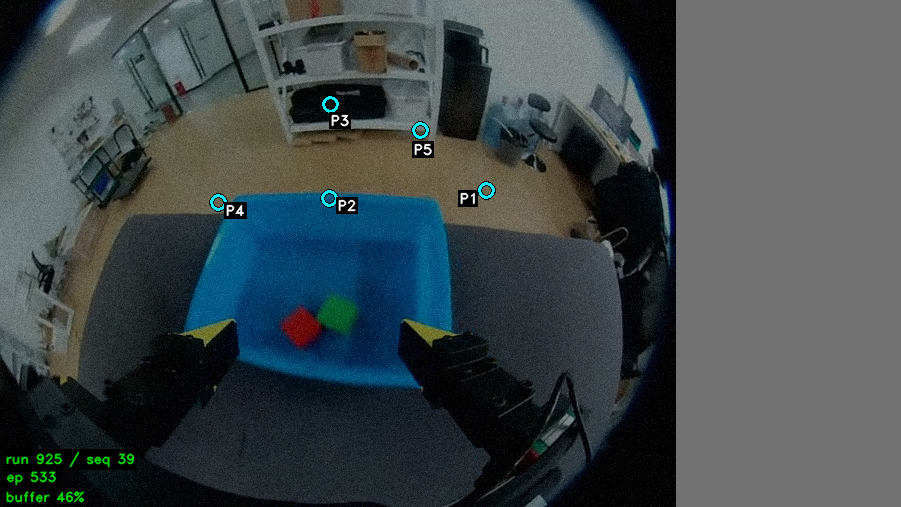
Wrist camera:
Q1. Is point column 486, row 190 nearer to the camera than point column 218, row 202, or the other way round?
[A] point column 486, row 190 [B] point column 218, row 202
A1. A

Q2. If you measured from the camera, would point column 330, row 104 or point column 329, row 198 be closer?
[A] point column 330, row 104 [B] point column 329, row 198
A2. B

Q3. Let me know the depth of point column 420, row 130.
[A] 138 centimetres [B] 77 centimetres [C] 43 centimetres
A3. A

